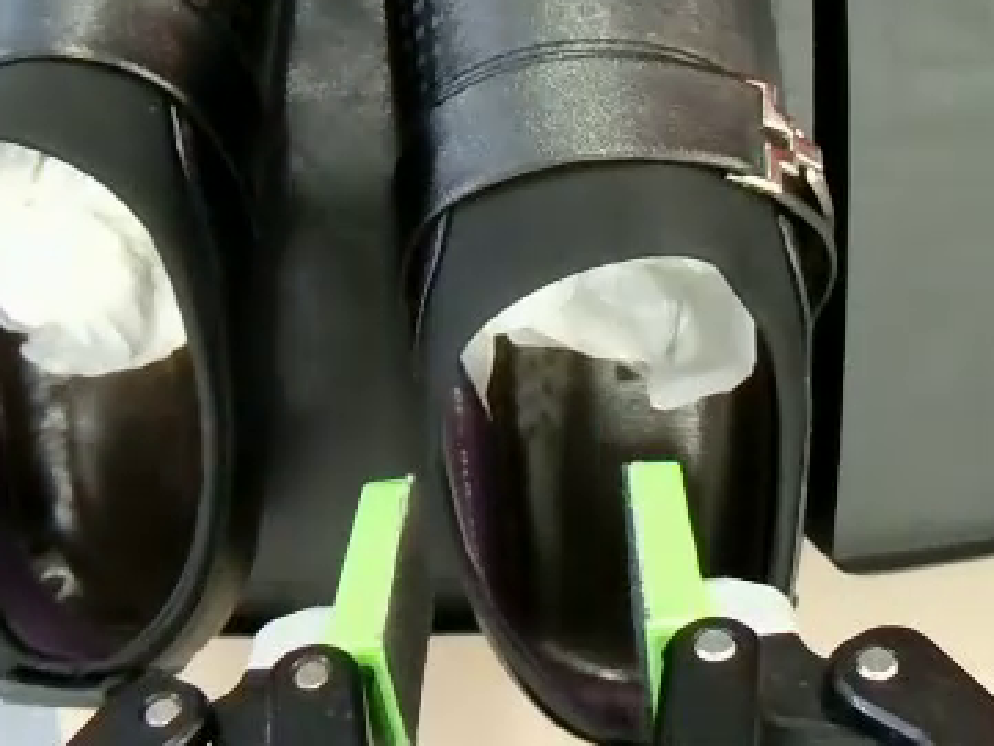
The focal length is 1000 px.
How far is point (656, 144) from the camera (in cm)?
16.2
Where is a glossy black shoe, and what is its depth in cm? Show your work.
Pixel: (582, 31)
Edges: (401, 177), (796, 134)
Size in the image = √((796 - 401)² + (177 - 134)²) = 397 px
True size ≈ 7.2 cm
Distance = focal length × true size / size in the image = 1000 × 7.2 / 397 = 18.1 cm
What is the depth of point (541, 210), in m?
0.160
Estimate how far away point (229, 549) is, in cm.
18.1
